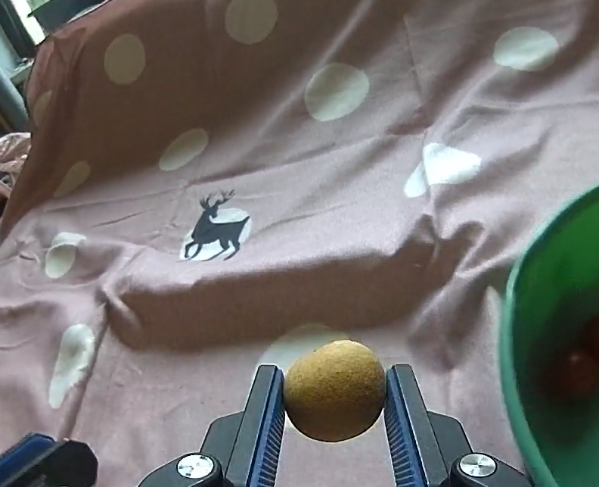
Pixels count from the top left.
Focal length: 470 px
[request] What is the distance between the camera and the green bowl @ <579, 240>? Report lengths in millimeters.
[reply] Roughly 198 mm
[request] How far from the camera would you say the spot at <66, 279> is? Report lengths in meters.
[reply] Roughly 0.437 m
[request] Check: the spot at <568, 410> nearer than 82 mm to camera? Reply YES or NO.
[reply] NO
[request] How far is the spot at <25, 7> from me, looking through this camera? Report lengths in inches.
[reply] Roughly 43.8 in
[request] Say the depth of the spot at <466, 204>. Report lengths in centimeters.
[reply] Roughly 28.7 cm
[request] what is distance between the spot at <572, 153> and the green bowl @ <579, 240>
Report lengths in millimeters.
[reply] Roughly 155 mm
